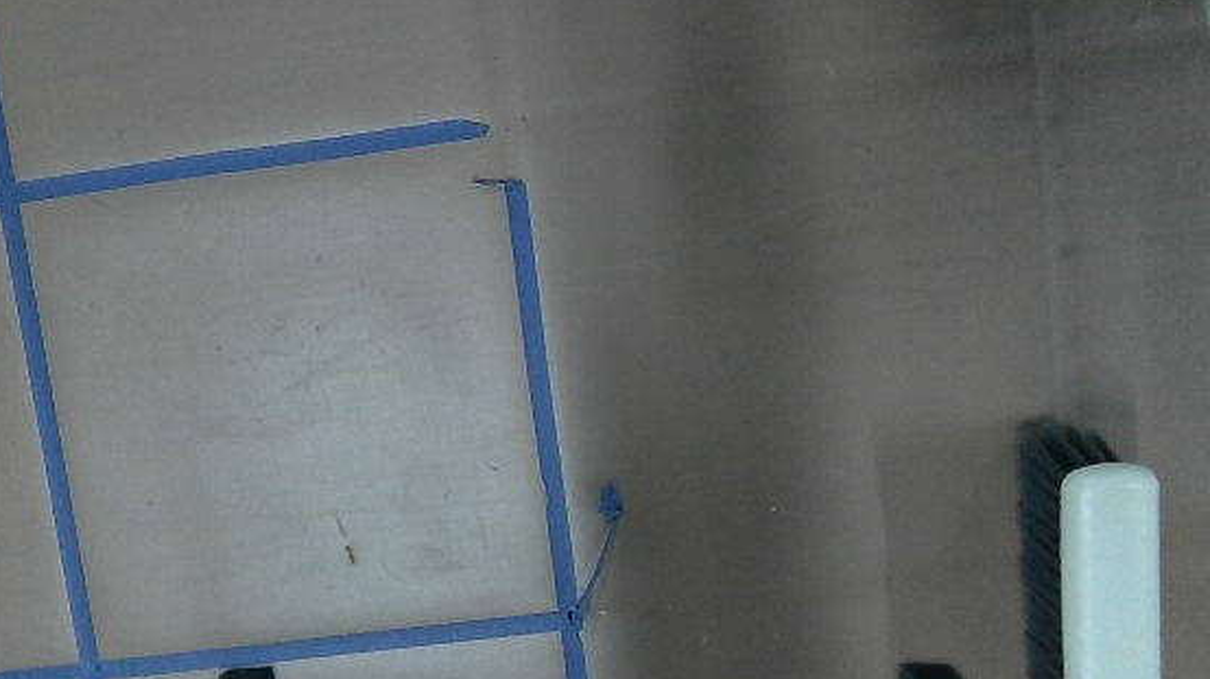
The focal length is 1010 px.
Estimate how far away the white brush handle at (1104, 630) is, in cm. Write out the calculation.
Physical span ≈ 3.7 cm
Edge pixels: (1063, 631), (1157, 630)
Span in the image = √((1157 − 1063)² + (631 − 630)²) = 94 px
Distance from the camera = focal length × physical span / span in the image = 1010 × 3.7 / 94 = 39.8 cm
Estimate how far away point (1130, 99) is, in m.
0.451
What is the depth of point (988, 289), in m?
0.463
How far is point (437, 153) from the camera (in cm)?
47.0
